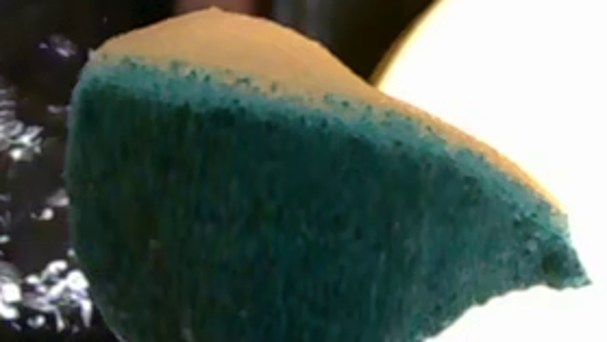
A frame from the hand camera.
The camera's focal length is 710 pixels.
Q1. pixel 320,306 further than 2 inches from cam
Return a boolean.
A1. true

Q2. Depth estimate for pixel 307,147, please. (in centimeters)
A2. 7.1 centimeters

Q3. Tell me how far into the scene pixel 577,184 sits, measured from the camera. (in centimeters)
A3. 27.1 centimeters

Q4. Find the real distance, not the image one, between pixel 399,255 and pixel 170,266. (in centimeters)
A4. 2.5 centimeters

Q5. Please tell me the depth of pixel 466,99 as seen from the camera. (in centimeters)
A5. 24.3 centimeters

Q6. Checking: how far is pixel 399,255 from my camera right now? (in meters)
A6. 0.076 meters

